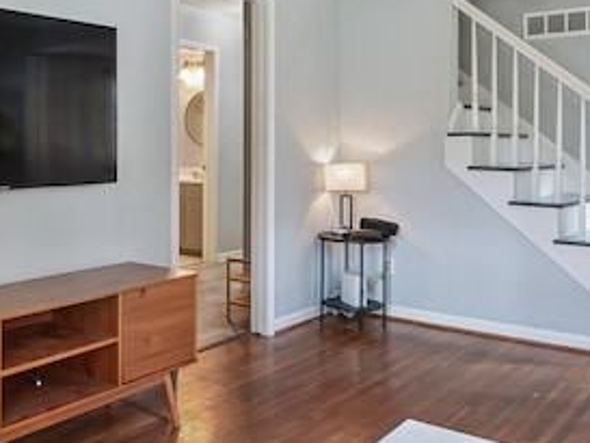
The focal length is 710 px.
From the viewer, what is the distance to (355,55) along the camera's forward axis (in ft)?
17.3

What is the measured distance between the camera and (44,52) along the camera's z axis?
9.24 ft

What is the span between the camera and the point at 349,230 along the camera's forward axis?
5225 mm

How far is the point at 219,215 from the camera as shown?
24.2 ft

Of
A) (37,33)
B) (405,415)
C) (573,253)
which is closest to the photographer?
(37,33)

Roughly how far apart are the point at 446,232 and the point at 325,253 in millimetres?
816

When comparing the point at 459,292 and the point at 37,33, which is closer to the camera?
the point at 37,33

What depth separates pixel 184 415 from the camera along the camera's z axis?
322 cm

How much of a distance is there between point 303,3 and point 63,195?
2.47 m

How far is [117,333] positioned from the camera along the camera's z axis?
279cm

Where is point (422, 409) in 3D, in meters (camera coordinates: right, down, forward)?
(0.56, 0.87, 3.49)

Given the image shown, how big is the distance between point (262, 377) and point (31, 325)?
54.6 inches

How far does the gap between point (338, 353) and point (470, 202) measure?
4.59ft

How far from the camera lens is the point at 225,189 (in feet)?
24.5

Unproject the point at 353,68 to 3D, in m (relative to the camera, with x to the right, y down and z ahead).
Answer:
(0.39, -1.11, 5.28)

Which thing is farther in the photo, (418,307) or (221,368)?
(418,307)

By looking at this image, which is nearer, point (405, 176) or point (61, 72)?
point (61, 72)

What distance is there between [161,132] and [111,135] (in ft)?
1.44

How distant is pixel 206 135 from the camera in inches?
285

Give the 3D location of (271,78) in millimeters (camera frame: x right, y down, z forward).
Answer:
(-166, -906, 4552)

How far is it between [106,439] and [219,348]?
1443 millimetres

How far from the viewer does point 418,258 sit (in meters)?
5.15

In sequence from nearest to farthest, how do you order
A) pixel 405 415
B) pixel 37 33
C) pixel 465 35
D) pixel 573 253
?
pixel 37 33
pixel 405 415
pixel 573 253
pixel 465 35
